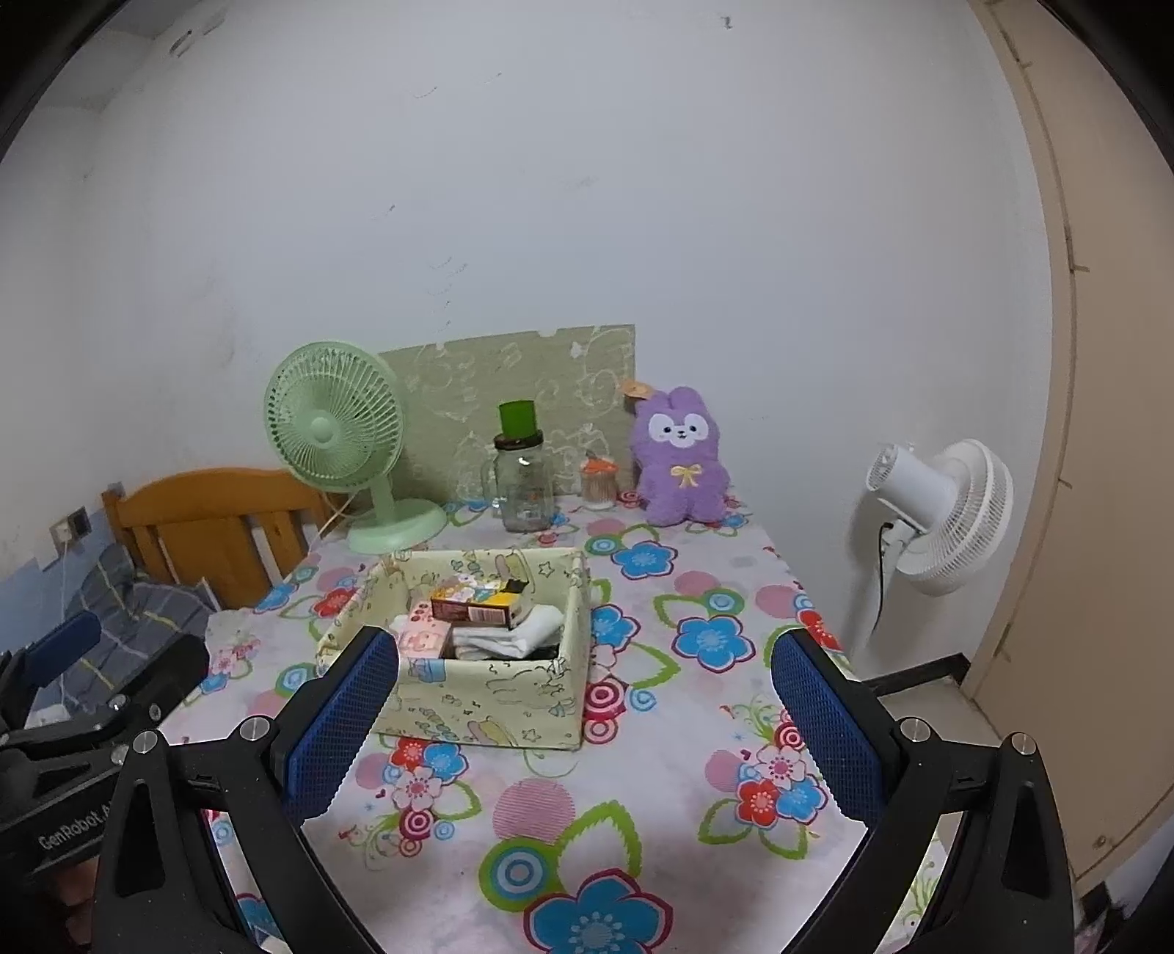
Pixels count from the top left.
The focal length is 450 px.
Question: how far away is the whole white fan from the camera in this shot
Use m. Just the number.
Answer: 0.567

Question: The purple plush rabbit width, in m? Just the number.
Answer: 0.131

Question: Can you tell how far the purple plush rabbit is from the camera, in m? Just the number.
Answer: 0.626

